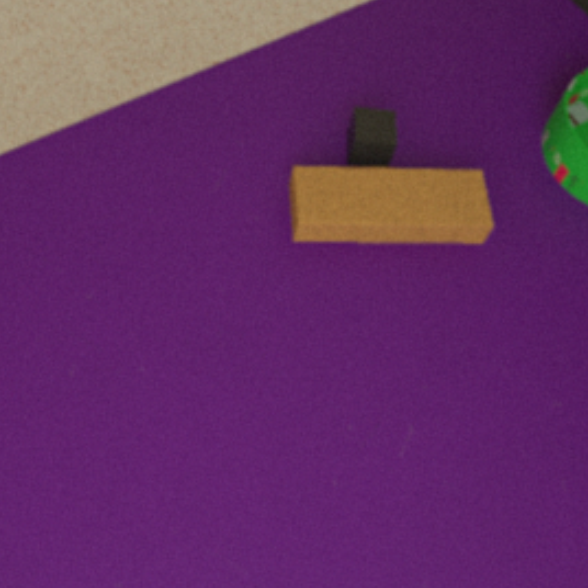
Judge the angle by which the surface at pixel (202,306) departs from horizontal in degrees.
around 0 degrees
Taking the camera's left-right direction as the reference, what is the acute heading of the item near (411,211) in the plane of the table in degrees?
around 4 degrees
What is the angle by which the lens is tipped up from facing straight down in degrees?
around 28 degrees
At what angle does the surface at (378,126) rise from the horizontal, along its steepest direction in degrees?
around 0 degrees
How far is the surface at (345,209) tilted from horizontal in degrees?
around 0 degrees
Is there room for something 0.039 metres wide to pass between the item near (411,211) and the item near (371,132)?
no
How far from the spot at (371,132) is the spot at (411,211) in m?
around 0.081 metres
